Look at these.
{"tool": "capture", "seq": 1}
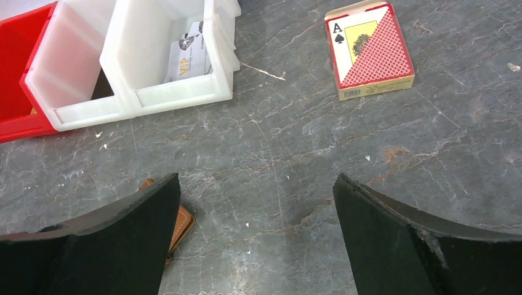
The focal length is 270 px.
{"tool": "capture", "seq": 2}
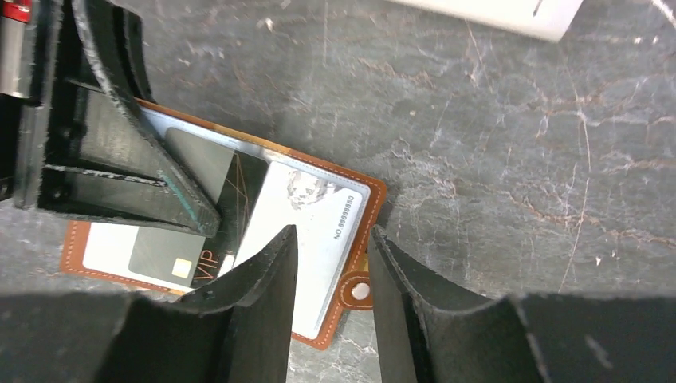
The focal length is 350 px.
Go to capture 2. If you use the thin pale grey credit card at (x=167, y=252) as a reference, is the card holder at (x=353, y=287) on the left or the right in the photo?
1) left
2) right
2)
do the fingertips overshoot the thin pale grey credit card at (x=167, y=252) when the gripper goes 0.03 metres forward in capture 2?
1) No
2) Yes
2)
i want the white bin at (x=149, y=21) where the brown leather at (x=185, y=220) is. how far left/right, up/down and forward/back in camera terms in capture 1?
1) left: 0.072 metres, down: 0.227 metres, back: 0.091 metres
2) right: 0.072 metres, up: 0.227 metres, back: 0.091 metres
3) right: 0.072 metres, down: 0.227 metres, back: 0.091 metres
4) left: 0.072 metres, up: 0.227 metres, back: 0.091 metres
3)
